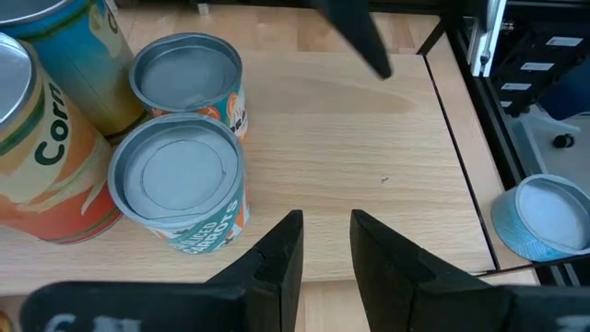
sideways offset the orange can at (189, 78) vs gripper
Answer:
76 mm to the left
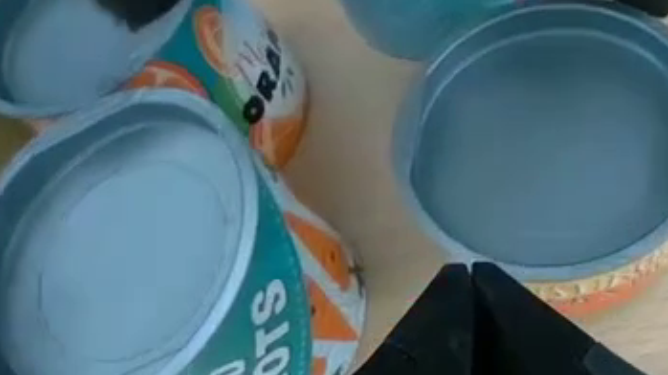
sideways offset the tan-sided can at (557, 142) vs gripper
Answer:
20 mm to the right
